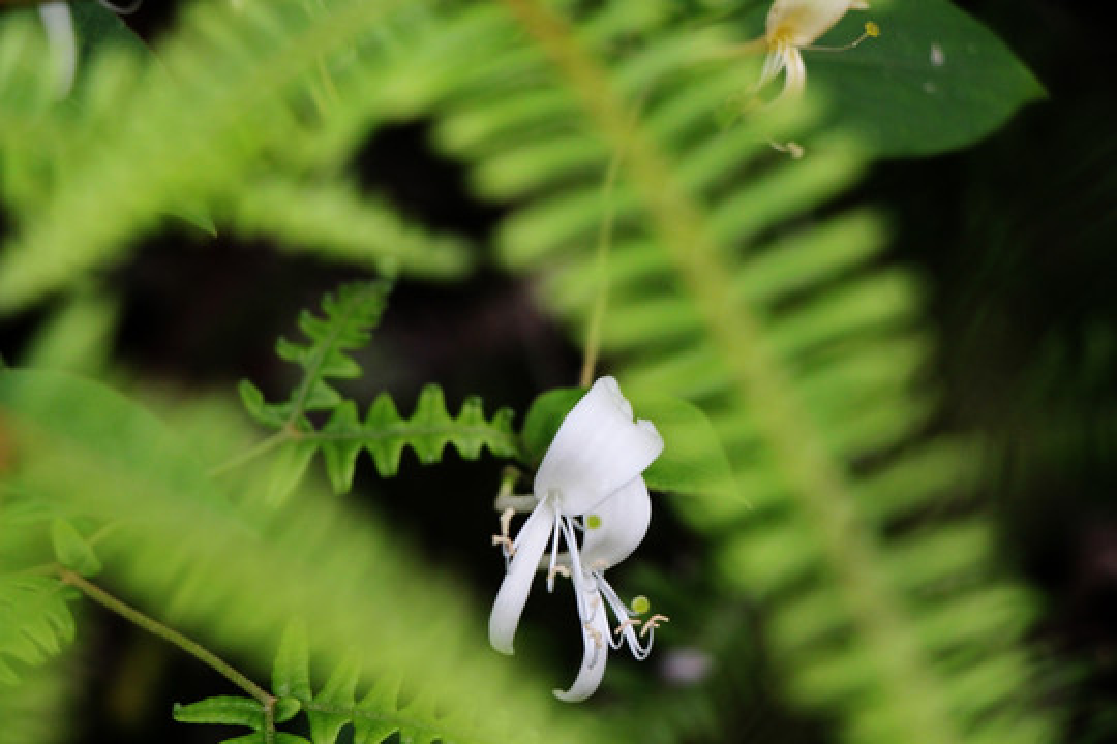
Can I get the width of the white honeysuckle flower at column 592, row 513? 18 mm
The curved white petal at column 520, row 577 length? 20 mm
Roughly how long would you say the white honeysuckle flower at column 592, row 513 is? 41 mm
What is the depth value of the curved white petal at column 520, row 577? 236 mm
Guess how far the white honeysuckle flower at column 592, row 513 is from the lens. 232 mm
